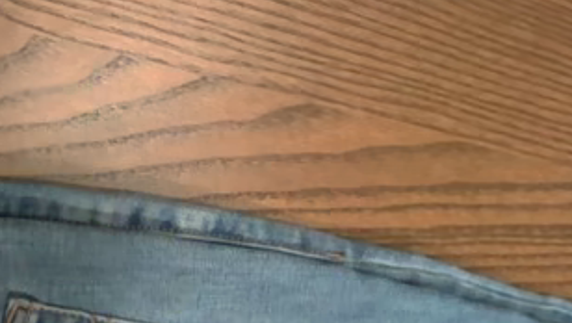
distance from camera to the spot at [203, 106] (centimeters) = 24
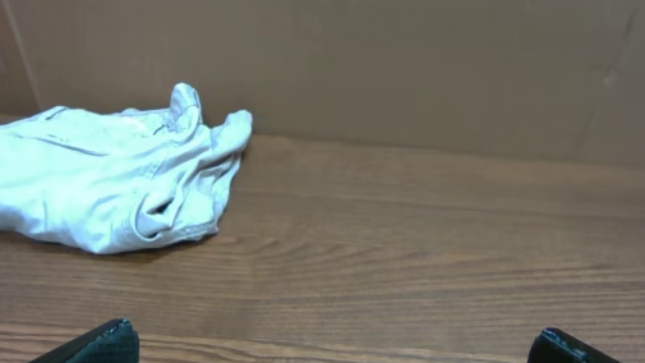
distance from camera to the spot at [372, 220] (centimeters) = 44
